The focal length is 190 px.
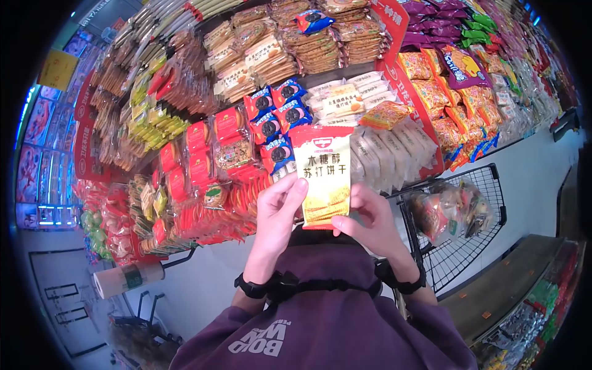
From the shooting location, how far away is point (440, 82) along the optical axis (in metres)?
0.283

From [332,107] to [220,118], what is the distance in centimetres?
23.7

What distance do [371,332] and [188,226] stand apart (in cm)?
41.7

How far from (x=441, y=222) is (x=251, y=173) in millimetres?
719

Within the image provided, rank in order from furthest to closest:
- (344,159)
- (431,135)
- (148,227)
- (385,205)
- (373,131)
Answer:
(148,227) → (373,131) → (431,135) → (385,205) → (344,159)

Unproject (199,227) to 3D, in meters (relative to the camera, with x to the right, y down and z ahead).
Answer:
(-0.232, 0.082, 0.373)

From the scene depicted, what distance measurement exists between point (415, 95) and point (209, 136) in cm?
43.9

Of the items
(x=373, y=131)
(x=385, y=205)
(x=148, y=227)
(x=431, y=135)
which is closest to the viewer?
(x=385, y=205)

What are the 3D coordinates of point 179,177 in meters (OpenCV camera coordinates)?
(-0.294, -0.031, 0.380)

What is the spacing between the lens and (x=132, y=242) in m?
0.399

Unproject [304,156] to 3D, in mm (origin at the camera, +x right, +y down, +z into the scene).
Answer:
(1, -36, 198)

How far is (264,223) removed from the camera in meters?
0.235

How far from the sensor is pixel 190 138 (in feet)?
1.227

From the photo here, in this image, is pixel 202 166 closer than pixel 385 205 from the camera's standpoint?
No

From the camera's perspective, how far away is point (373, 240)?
0.761ft

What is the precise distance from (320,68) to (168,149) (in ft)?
1.305

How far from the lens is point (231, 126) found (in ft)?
1.185

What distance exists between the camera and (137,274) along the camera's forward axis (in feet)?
1.237

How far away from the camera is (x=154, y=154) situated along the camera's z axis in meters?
0.405

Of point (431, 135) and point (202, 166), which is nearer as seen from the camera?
point (431, 135)

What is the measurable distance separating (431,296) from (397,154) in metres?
0.280

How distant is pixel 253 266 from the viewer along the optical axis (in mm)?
258

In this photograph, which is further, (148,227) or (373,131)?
(148,227)
